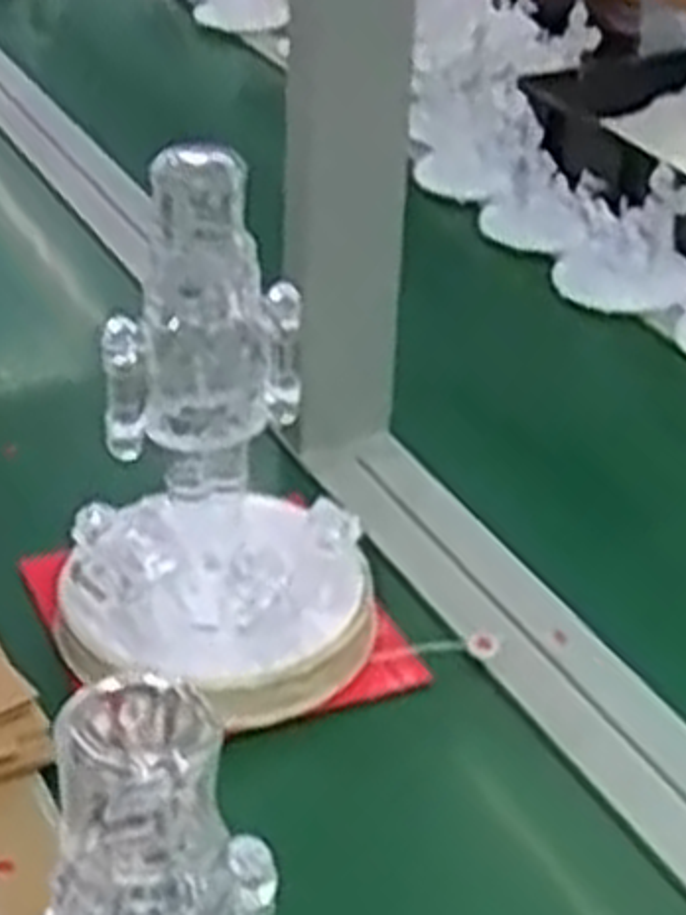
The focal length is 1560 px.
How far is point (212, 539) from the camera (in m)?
0.867
